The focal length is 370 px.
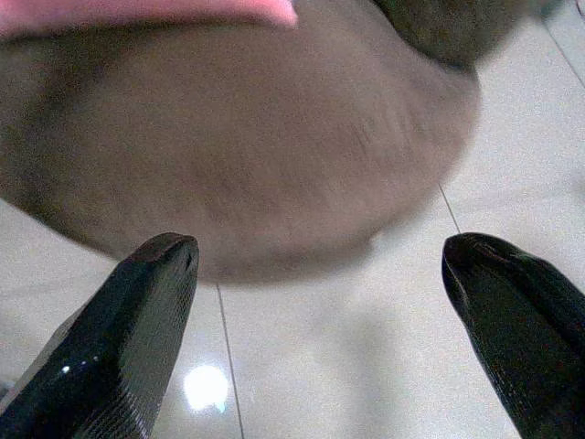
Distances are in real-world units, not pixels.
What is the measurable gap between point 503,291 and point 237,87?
41.5cm

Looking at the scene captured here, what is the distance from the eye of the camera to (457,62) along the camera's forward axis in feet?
1.721

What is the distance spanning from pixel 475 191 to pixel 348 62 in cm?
55.9

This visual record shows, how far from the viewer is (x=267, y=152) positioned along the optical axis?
0.416m

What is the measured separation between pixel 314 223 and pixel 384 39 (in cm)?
31.4

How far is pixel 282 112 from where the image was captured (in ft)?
1.432

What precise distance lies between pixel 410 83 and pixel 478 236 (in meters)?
0.466

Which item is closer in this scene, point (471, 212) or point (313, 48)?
point (313, 48)

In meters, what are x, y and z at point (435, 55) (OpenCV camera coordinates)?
(0.201, -0.223, 0.530)

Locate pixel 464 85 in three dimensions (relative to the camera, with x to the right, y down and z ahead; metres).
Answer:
(0.249, -0.184, 0.543)

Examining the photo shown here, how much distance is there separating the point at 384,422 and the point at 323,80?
605 millimetres

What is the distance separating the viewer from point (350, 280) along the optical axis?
78.8 cm

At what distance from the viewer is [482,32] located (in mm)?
472

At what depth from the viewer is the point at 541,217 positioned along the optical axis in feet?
2.883

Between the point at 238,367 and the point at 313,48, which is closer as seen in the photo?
the point at 313,48

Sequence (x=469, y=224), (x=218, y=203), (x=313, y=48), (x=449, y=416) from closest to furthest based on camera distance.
(x=218, y=203) → (x=313, y=48) → (x=449, y=416) → (x=469, y=224)

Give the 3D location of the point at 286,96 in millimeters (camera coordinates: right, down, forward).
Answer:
(-10, -138, 446)

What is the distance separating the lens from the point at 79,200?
382mm

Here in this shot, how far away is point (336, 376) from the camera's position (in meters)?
0.705

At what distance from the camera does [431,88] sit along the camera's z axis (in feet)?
1.693

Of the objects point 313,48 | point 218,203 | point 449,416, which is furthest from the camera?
point 449,416

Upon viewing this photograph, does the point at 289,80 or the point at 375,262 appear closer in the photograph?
the point at 289,80

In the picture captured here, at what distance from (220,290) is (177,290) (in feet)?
2.276
